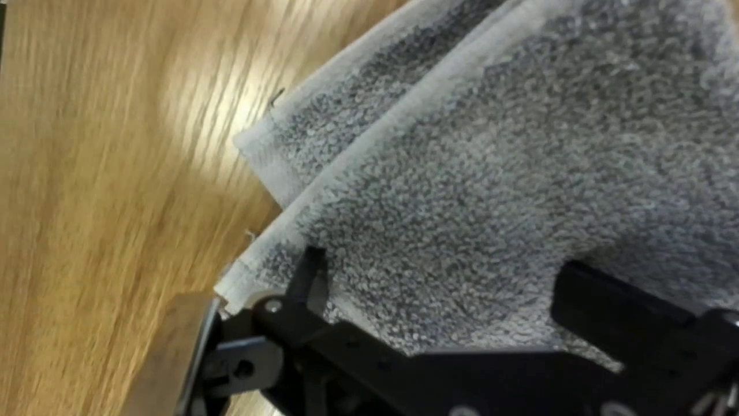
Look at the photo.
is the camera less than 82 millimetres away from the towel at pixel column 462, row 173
nope

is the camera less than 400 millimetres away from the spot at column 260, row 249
yep

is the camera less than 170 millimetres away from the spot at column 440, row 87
yep

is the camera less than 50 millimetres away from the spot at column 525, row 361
nope

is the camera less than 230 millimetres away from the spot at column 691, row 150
yep

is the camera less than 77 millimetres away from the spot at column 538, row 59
nope

